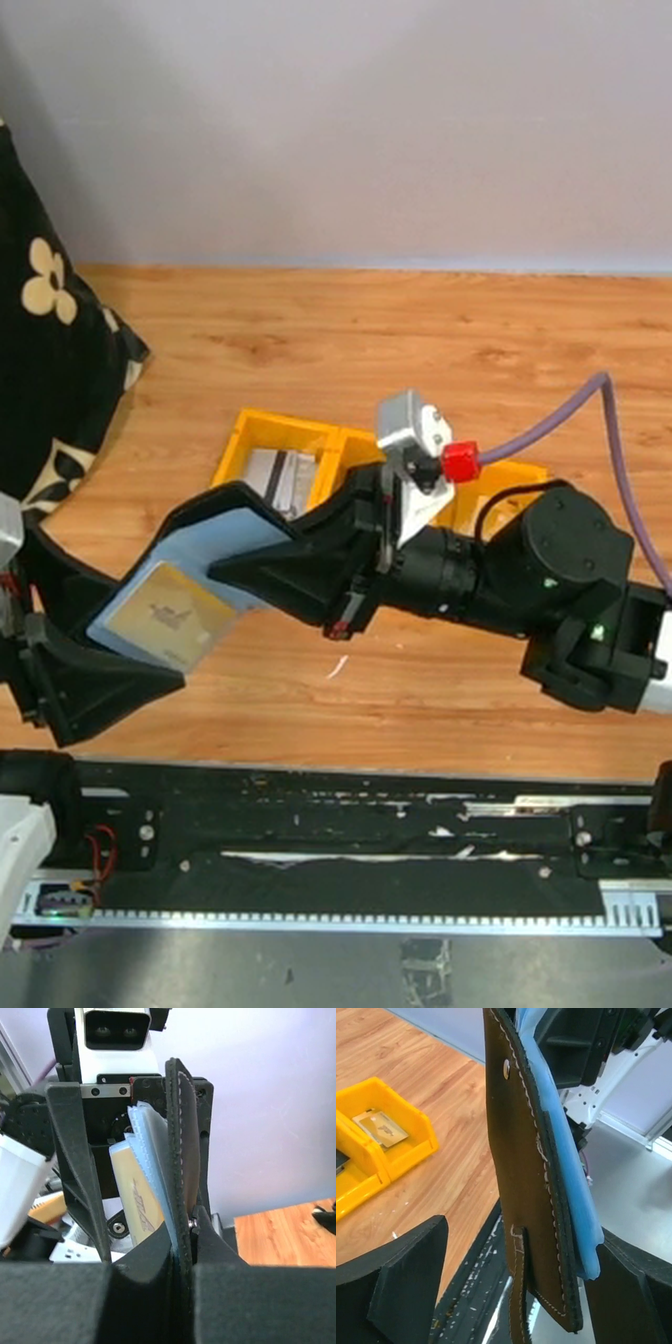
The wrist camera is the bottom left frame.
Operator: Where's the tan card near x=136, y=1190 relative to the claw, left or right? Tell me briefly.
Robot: My answer: left.
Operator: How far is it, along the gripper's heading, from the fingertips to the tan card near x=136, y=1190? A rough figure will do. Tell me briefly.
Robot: 24 millimetres from the fingertips.
